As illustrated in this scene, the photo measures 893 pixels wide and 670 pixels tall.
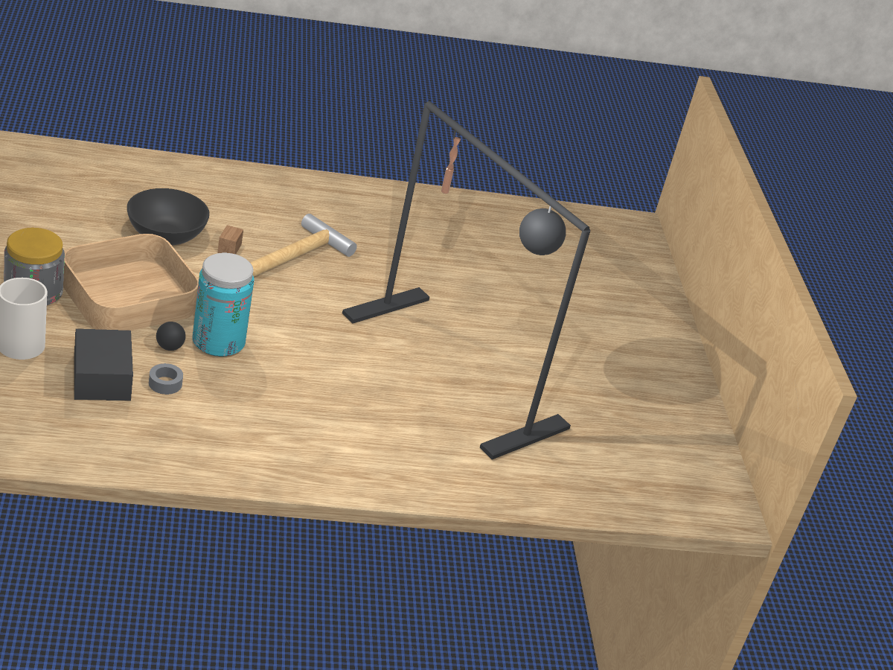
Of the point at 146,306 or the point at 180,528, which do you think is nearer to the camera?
the point at 146,306

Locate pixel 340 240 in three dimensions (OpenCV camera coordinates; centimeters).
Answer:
(-18.3, -16.4, 256.8)

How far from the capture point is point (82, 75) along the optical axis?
14.642 feet

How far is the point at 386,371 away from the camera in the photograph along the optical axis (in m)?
2.338

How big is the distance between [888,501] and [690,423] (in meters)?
1.388

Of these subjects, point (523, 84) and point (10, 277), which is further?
point (523, 84)

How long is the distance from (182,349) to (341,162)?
212.9cm

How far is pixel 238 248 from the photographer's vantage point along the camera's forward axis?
2.523m

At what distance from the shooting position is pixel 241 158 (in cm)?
425.8

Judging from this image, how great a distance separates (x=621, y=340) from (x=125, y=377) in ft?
2.810

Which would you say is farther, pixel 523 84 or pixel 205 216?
pixel 523 84

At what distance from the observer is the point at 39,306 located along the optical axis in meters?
2.154

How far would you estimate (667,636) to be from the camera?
2590mm

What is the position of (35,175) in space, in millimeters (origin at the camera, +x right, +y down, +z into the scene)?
(-717, -279, 2591)

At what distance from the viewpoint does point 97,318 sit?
227.0cm

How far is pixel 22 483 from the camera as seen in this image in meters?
2.004

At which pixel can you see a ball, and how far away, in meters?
(542,231), 2.083 meters

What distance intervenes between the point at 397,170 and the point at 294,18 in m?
0.973
